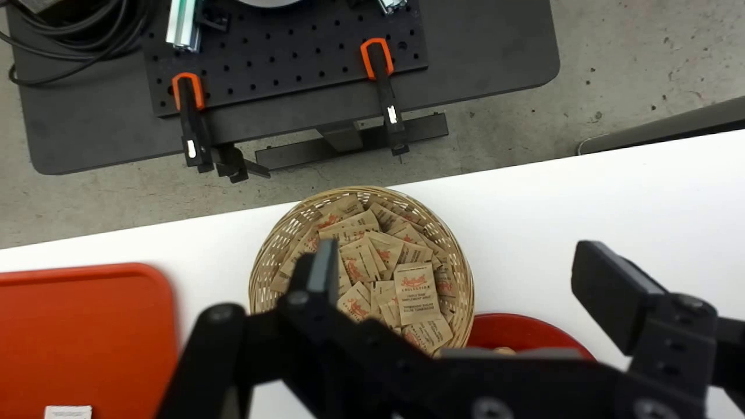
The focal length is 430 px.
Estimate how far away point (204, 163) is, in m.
0.445
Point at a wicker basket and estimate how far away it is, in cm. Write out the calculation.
Location: (464, 273)
Edges: (266, 237), (473, 287)
Size in pixels = √((473 - 266)² + (287 - 237)²) = 213 px
Actual size ≈ 21.8 cm
Distance = focal length × actual size / size in pixels = 430 × 21.8 / 213 = 44.0 cm
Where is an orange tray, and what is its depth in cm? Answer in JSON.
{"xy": [87, 326], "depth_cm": 50.4}
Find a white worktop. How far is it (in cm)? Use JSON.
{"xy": [524, 227], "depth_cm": 48.7}
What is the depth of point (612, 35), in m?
1.377
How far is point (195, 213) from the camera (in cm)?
138.3
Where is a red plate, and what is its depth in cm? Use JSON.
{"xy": [529, 331], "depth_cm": 48.3}
